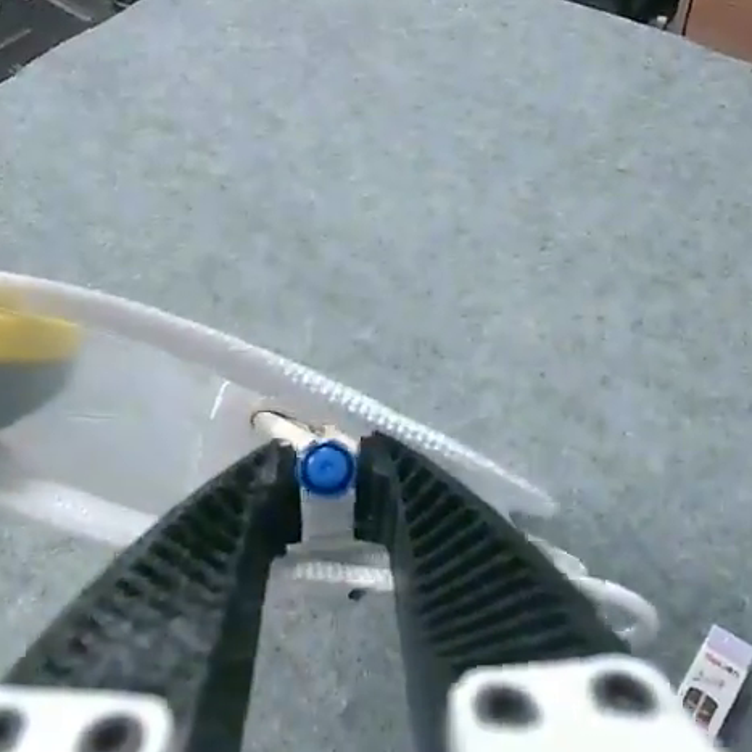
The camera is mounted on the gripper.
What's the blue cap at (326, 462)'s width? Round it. 1 centimetre.
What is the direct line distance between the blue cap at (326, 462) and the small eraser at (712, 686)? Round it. 19 centimetres.
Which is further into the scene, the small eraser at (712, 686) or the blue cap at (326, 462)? The small eraser.
